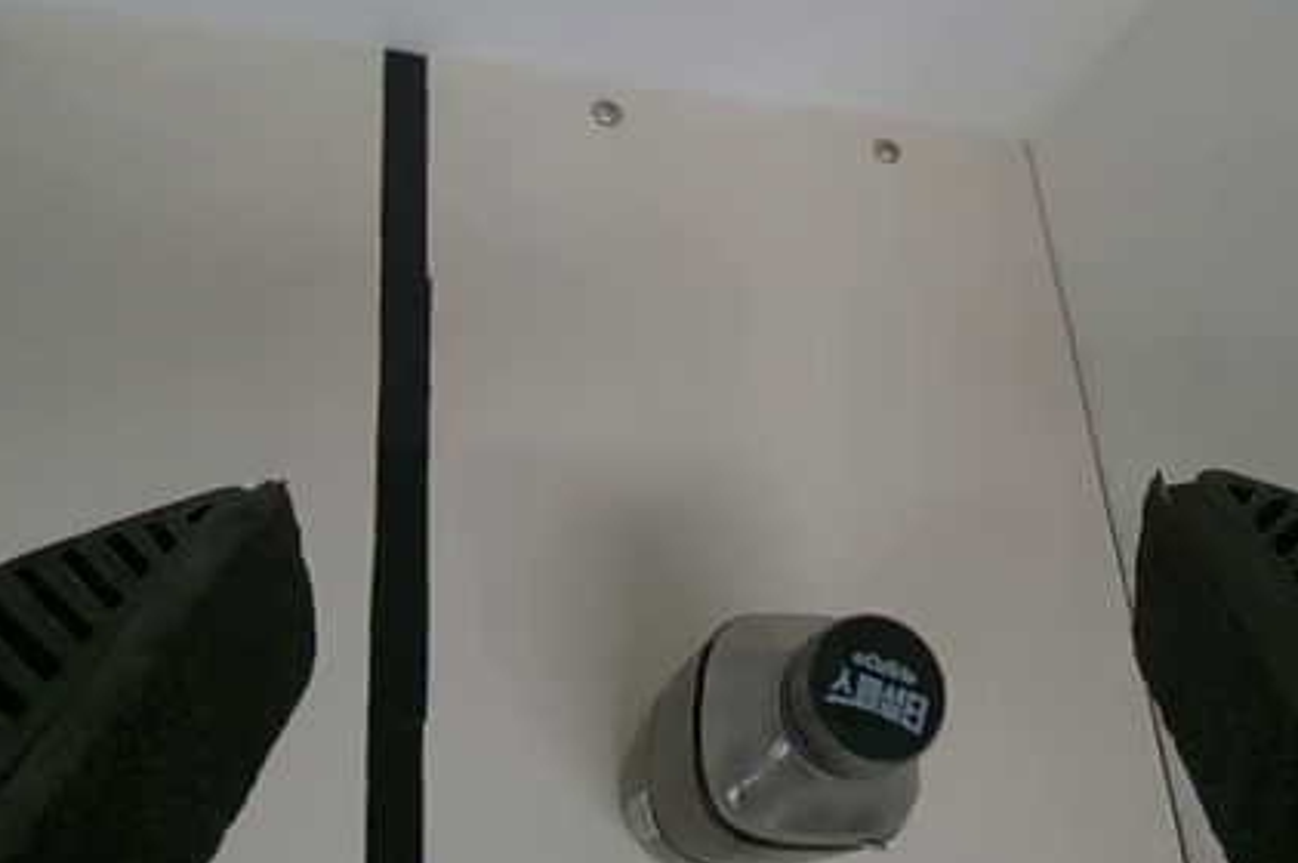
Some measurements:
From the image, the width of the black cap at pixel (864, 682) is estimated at 4.2cm.
